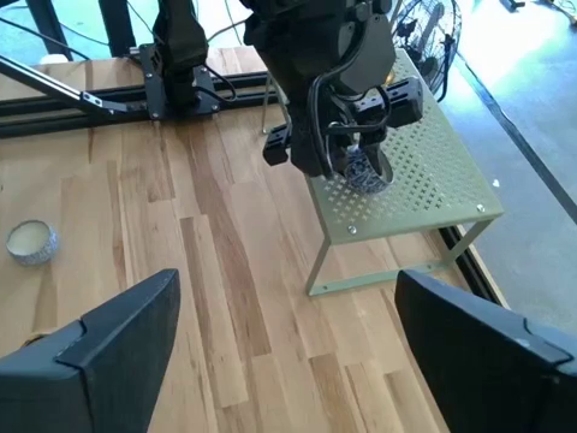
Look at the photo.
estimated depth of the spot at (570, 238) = 183 centimeters
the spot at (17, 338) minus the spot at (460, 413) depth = 40 centimeters
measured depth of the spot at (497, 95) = 233 centimeters
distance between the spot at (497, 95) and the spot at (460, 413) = 263 centimeters
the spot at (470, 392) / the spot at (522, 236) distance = 200 centimeters
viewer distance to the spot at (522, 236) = 181 centimeters
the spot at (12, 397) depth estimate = 4 centimeters
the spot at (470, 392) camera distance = 8 centimeters
